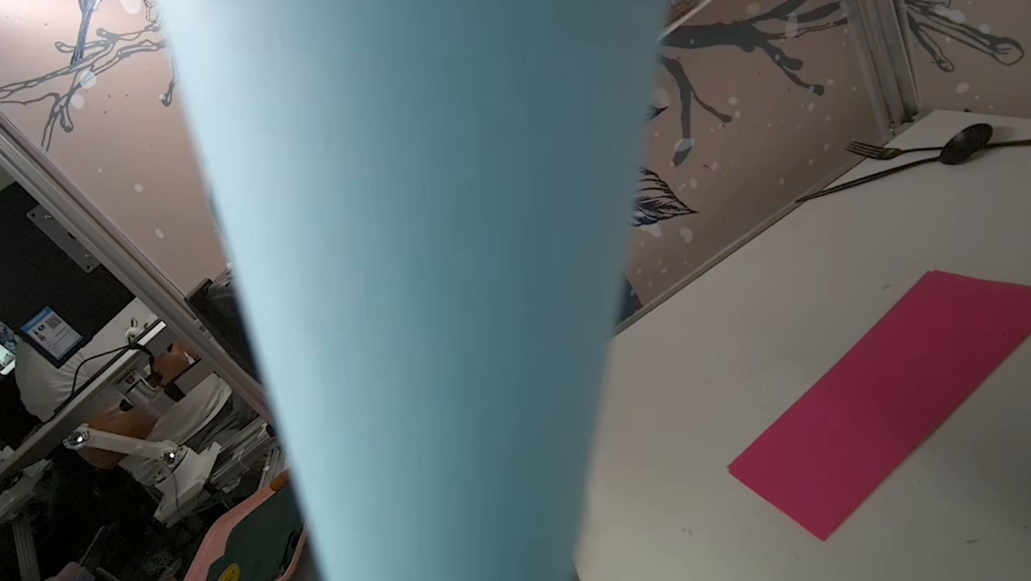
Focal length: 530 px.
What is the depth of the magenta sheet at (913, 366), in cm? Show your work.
Real size ≈ 29.8 cm
Opposite edges: (774, 505), (999, 282)
Size in the image = √((999 - 774)² + (505 - 282)²) = 317 px
Distance = focal length × real size / size in the image = 530 × 29.8 / 317 = 49.8 cm
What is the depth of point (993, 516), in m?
0.385
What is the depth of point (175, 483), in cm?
133.3
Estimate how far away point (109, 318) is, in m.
0.863
